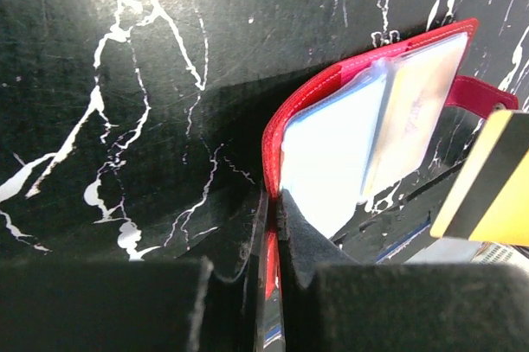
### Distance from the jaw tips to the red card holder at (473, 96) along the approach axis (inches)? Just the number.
3.5

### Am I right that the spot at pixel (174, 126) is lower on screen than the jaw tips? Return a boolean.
False

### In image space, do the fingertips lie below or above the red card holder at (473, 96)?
Below

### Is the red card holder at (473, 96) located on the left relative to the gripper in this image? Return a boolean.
False

